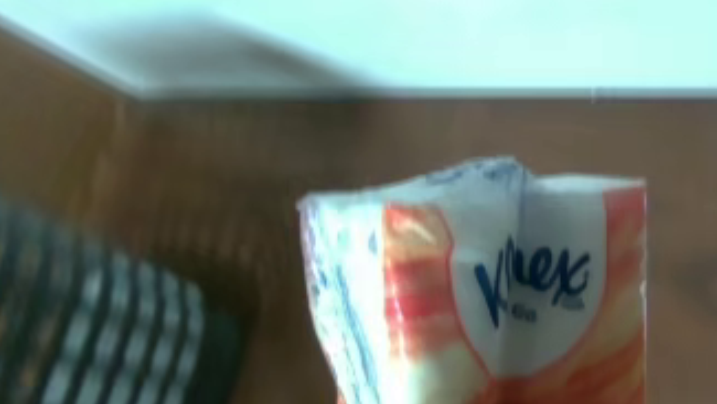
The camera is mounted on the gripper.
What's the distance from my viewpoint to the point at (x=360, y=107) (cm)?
I'd say 58.5 cm.

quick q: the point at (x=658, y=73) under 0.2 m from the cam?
No

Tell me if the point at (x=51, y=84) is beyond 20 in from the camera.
Yes

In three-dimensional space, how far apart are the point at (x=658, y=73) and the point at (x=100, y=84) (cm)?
About 66.9 cm, straight-line.

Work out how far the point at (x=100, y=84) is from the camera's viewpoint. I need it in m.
It's about 0.858 m away.

